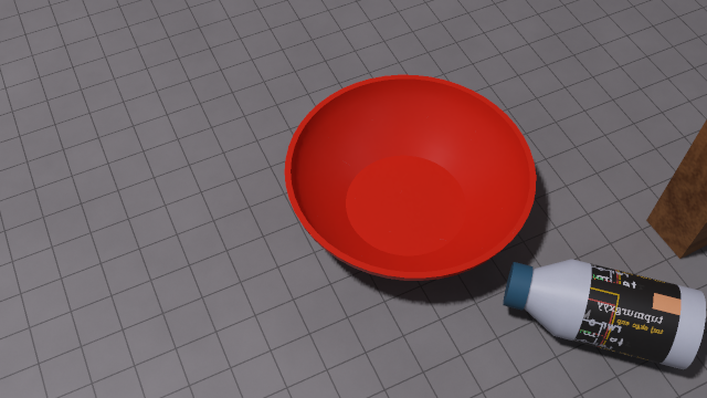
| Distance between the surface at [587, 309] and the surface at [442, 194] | 148 millimeters |
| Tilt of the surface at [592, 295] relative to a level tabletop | 17 degrees |
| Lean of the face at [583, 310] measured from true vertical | 50 degrees |
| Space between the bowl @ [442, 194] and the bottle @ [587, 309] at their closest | 12 millimeters |
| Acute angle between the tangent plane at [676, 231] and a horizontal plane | 90 degrees |
